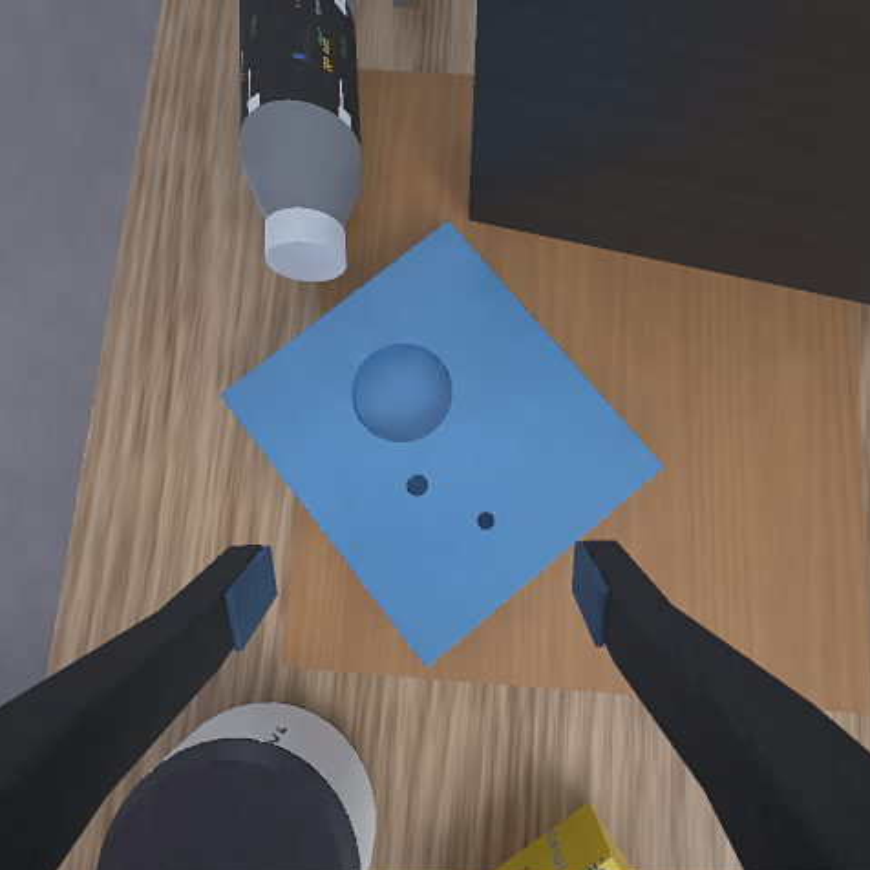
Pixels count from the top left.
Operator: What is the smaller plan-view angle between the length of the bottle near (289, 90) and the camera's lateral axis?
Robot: 86 degrees
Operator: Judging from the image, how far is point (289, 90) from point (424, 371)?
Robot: 10.9 cm
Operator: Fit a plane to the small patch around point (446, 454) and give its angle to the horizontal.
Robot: 0 degrees
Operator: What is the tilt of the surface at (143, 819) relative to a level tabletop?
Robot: 0 degrees
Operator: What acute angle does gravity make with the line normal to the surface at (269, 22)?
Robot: 10 degrees
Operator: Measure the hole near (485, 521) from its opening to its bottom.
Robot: 0.7 cm
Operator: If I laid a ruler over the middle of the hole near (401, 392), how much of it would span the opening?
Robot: 4.0 cm
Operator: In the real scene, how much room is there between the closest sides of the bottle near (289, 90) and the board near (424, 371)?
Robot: 0.9 cm
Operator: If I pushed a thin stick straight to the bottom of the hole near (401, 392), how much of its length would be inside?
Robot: 0.9 cm
